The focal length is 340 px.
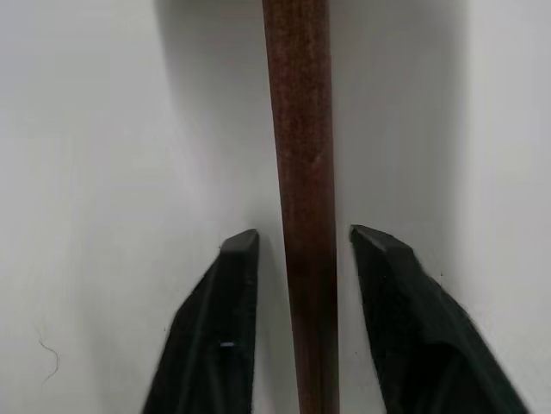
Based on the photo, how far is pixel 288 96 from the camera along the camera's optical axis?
73 mm

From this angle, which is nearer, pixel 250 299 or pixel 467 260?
pixel 250 299

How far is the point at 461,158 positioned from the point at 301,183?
5.4 cm

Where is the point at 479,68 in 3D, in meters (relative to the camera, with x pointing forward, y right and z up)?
(0.094, 0.059, 0.039)

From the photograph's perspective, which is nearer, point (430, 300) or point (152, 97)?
point (430, 300)

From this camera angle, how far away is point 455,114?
0.097 m

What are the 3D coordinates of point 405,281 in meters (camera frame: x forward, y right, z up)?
(0.068, 0.027, -0.015)

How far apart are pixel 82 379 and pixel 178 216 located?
7.8cm

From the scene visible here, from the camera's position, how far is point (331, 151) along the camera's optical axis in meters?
0.082

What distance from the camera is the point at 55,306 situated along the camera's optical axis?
0.378 feet

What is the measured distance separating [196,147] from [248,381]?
62mm

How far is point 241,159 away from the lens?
0.098 meters

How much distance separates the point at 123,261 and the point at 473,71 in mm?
119

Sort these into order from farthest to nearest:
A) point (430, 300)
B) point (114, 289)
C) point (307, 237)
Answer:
1. point (114, 289)
2. point (307, 237)
3. point (430, 300)

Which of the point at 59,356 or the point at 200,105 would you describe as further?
the point at 59,356

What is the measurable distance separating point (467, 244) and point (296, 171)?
0.067 m

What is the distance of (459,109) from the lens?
0.317 feet

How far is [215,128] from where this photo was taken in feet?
0.312

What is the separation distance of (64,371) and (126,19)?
0.400 feet

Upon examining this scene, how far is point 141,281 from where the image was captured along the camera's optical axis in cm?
11.1

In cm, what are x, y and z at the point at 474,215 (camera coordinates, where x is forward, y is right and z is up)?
(10.6, 6.4, -0.3)

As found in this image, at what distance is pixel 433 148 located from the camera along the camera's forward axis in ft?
0.324

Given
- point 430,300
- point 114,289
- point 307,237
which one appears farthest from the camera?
point 114,289
